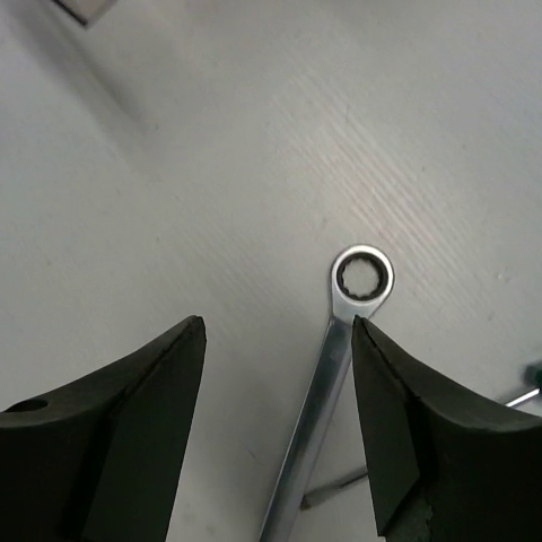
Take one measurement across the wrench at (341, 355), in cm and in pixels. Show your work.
True span ≈ 14.8 cm
Edges: (304, 493), (370, 248)
Span in the image = √((370 − 304)² + (493 − 248)²) = 254 px
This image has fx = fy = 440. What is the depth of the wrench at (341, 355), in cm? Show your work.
Distance from the camera = focal length × true span ÷ span in the image = 440 × 14.8 ÷ 254 = 25.6 cm
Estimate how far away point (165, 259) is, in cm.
26.7
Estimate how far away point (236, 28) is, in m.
0.26
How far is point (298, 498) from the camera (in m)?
0.26
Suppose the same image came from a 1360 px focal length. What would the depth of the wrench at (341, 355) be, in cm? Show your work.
Distance from the camera = focal length × true span ÷ span in the image = 1360 × 14.8 ÷ 254 = 79.2 cm
